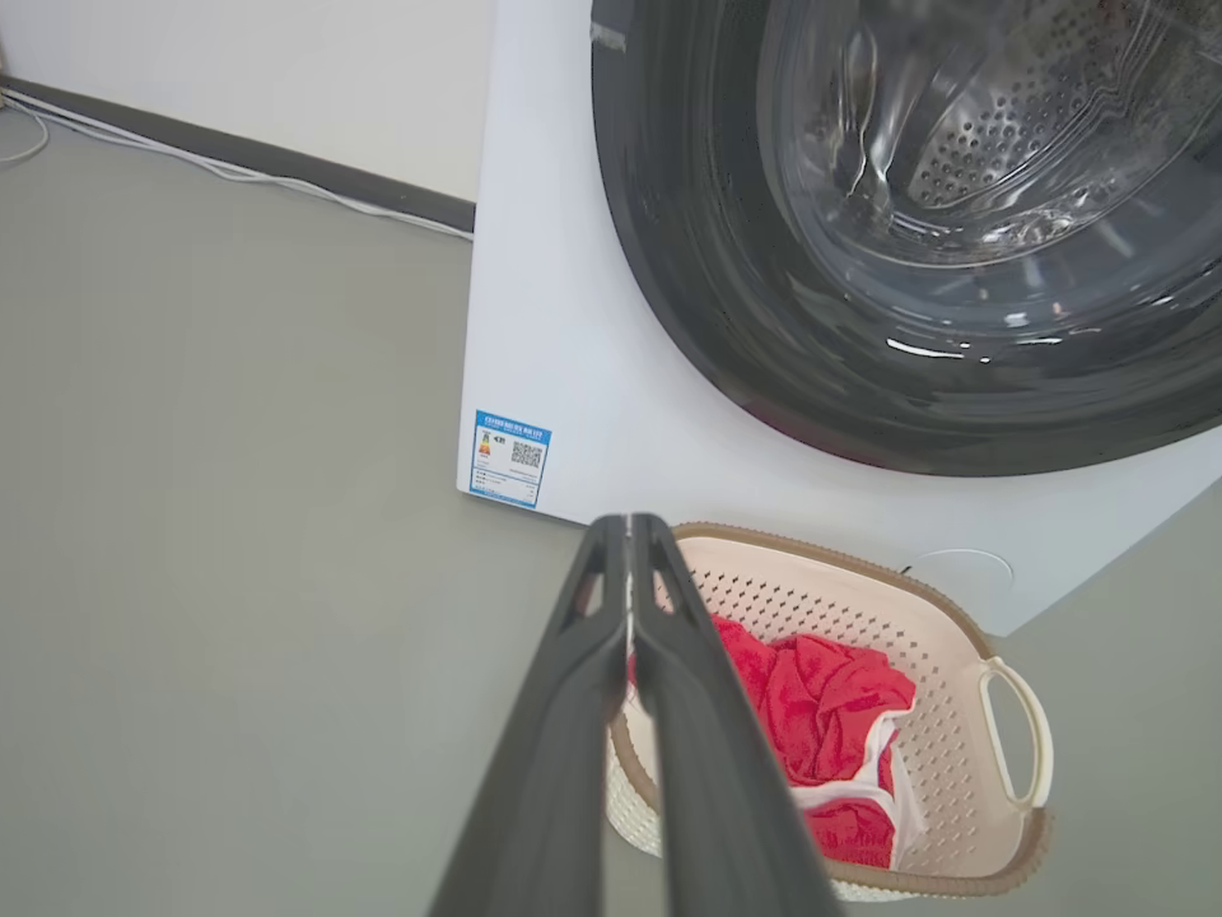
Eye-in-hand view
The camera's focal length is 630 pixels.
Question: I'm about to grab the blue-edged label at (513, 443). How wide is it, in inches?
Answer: Approximately 2.9 in

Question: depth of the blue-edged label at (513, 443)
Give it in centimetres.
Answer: Approximately 60.5 cm

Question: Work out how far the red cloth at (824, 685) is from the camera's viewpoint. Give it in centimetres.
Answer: Approximately 52.6 cm

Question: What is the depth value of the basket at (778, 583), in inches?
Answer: Approximately 21.9 in

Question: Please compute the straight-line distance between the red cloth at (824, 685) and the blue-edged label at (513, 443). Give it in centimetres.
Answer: Approximately 35.5 cm

